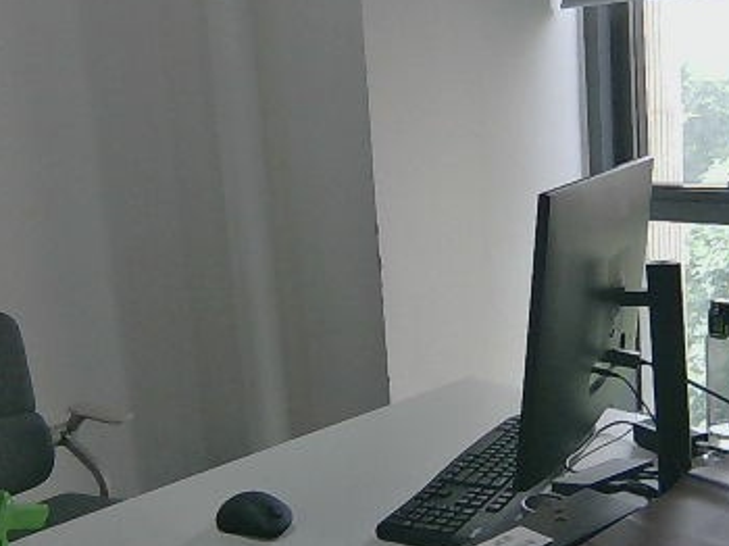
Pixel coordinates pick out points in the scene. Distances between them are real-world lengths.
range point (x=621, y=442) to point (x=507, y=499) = 0.24 m
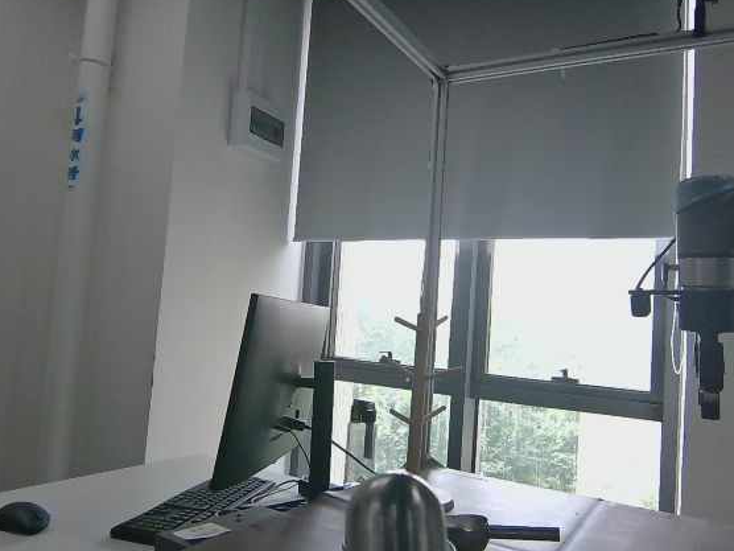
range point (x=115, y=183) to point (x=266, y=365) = 1.69 m
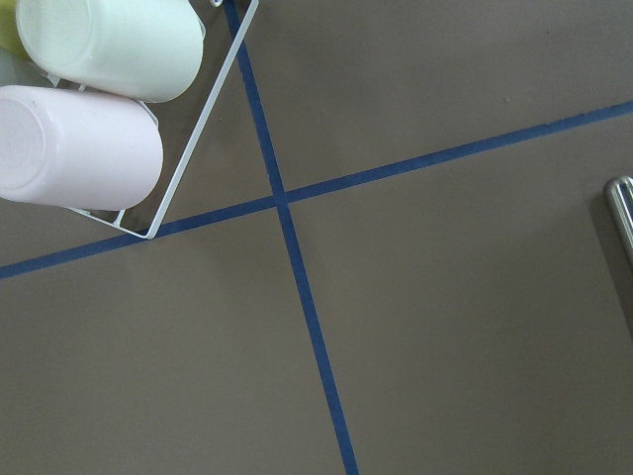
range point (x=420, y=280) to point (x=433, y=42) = 0.21 m
